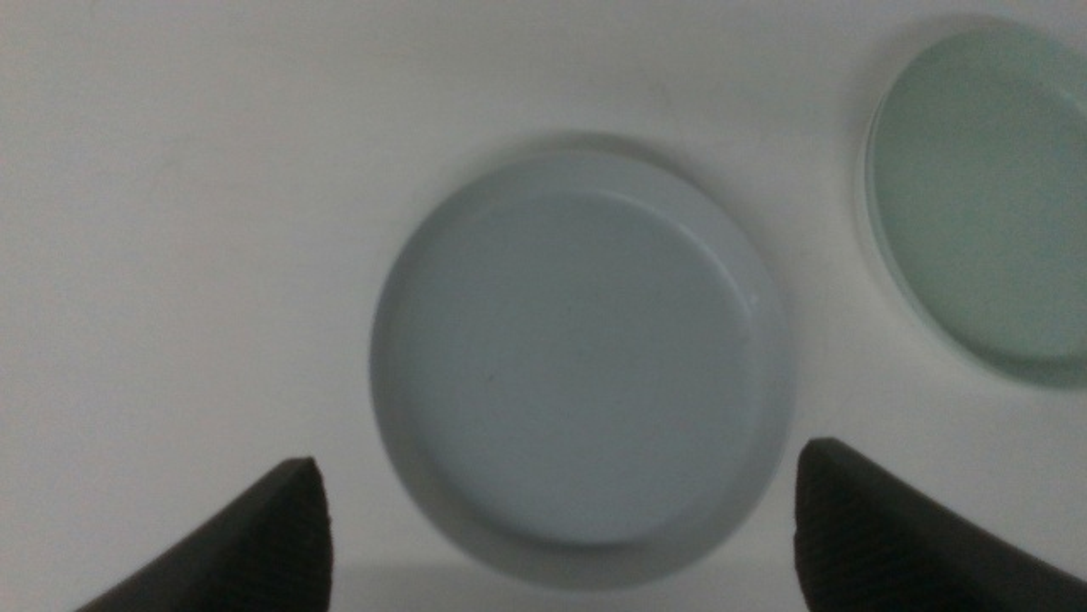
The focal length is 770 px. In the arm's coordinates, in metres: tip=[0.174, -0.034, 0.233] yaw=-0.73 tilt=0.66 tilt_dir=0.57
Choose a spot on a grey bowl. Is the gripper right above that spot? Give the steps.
Grey bowl: pixel (578, 356)
Spot straight below the gripper: (468, 504)
Offset right in the picture ≈ 0.049 m
Offset up in the picture ≈ 0.060 m
Picture right, in the arm's axes = (cos(yaw), sin(yaw)) = (cos(-0.73), sin(-0.73)) = (0.745, -0.667)
Picture up, in the arm's axes = (-sin(yaw), cos(yaw)) = (0.667, 0.745)
Move = offset right · picture right + offset up · picture up = 0.049 · (0.745, -0.667) + 0.060 · (0.667, 0.745) = (0.077, 0.012) m
New position = tip + move = (0.174, -0.034) + (0.077, 0.012) = (0.251, -0.022) m
Length of the move = √(0.077² + 0.012²) = 0.078 m
Lined up (within 0.02 m)? 0.078 ≥ 0.02, so no
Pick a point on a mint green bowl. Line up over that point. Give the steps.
Mint green bowl: pixel (996, 187)
Spot straight below the gripper: (468, 504)
Offset right in the picture ≈ 0.267 m
Offset up in the picture ≈ 0.142 m
Picture right, in the arm's axes = (cos(yaw), sin(yaw)) = (cos(-0.73), sin(-0.73)) = (0.745, -0.667)
Picture up, in the arm's axes = (-sin(yaw), cos(yaw)) = (0.667, 0.745)
Move = offset right · picture right + offset up · picture up = 0.267 · (0.745, -0.667) + 0.142 · (0.667, 0.745) = (0.294, -0.072) m
New position = tip + move = (0.174, -0.034) + (0.294, -0.072) = (0.468, -0.106) m
Length of the move = √(0.294² + (-0.072)²) = 0.303 m
Lined up before the move (within 0.02 m)? 0.303 ≥ 0.02, so no
